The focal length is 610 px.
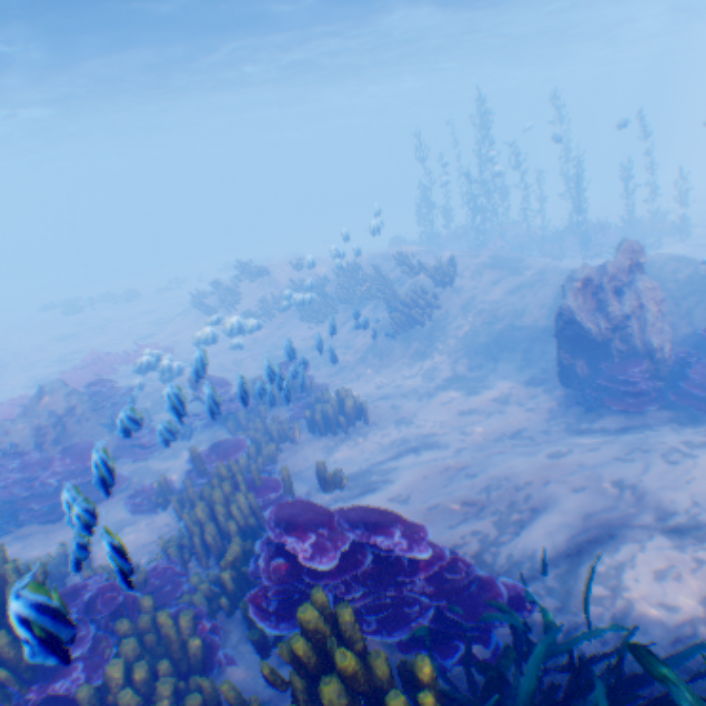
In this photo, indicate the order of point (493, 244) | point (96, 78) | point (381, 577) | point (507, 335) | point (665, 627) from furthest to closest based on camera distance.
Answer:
point (96, 78) > point (493, 244) > point (507, 335) > point (381, 577) > point (665, 627)

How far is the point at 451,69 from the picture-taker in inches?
2022

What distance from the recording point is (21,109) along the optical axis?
36.3 m

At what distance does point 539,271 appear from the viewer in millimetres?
17528

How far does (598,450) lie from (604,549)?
7.72ft

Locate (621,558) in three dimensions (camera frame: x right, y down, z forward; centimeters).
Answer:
(240, 182, 556)

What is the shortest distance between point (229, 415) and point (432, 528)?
7919 mm

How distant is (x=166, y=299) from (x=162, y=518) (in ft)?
93.4

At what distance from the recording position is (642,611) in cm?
494

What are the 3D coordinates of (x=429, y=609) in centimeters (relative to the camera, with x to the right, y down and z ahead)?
(65, 217, 533)

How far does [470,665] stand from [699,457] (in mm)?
3579

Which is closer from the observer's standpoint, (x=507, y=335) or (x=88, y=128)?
(x=507, y=335)

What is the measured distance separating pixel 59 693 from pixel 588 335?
32.6ft

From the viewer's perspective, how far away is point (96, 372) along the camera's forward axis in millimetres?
20766

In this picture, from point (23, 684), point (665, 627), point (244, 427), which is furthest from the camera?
point (244, 427)

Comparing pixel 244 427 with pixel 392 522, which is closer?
pixel 392 522

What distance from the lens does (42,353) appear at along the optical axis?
1070 inches

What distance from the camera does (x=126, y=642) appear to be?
619 cm

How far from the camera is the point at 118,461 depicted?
44.8 ft

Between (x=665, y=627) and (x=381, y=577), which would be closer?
(x=665, y=627)

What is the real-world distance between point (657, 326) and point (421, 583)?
7.87m

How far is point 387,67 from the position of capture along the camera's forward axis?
147ft

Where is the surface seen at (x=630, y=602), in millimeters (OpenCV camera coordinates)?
(2253, 2004, 5063)
